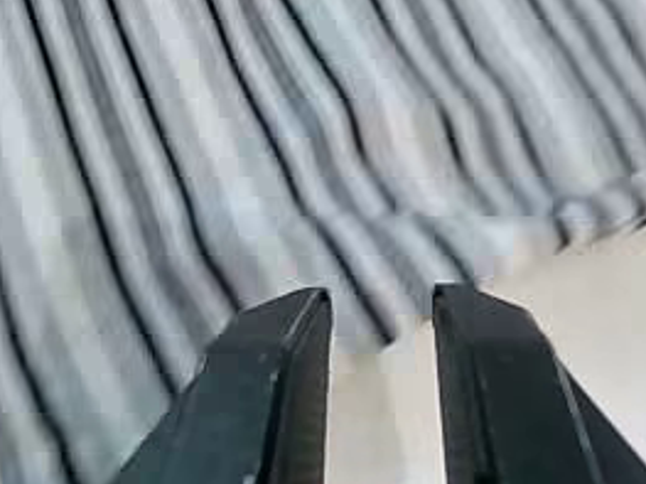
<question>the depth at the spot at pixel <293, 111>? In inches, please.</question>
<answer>I'd estimate 6.5 in.</answer>
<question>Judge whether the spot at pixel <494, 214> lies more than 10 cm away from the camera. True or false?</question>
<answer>True.</answer>
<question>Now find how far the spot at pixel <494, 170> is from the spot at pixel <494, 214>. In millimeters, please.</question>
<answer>Straight line: 12 mm.</answer>
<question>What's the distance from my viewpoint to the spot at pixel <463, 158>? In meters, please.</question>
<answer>Looks like 0.160 m.</answer>
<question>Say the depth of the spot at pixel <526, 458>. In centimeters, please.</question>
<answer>6.2 cm from the camera.</answer>
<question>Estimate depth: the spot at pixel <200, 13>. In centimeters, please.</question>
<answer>About 17.5 cm.</answer>
